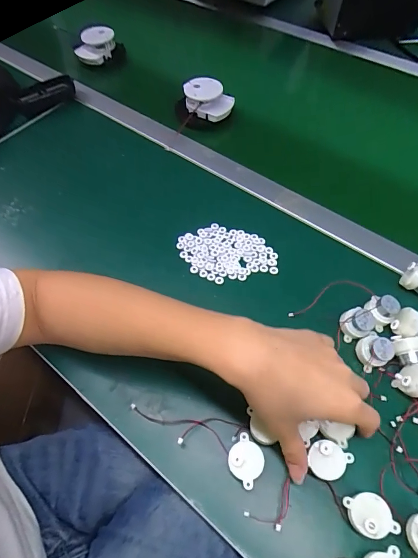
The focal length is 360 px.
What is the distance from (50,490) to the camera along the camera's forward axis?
44.1cm

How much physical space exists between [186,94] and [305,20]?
430 mm

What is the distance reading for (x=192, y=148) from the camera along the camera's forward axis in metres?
0.591

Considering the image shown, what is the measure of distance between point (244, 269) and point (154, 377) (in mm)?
171

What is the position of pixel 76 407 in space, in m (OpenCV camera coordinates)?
(-0.319, 0.310, 0.881)

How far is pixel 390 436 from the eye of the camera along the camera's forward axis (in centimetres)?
35.5

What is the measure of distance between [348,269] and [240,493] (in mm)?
283

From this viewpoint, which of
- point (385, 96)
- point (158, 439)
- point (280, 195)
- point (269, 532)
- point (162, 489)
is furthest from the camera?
point (385, 96)

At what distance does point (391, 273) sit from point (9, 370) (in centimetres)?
84.5

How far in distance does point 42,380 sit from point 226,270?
0.650 metres

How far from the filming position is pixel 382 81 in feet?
2.574

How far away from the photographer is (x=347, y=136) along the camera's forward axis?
109.3 centimetres

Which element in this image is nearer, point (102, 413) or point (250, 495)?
point (250, 495)

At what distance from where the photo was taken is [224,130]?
59.1cm

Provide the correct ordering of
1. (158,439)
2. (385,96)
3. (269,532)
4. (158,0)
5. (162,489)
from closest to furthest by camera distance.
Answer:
(269,532) → (158,439) → (162,489) → (385,96) → (158,0)

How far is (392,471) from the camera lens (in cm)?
33.0

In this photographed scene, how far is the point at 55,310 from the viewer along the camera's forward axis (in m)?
0.350

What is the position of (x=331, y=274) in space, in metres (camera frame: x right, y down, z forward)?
(0.152, -0.006, 0.453)

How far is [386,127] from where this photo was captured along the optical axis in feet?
3.120

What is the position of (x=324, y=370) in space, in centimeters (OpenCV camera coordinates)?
(9.2, 7.3, 29.1)

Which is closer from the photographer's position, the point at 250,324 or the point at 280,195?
the point at 250,324

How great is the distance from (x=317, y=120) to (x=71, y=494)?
1.133 metres

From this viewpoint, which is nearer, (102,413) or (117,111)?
(102,413)
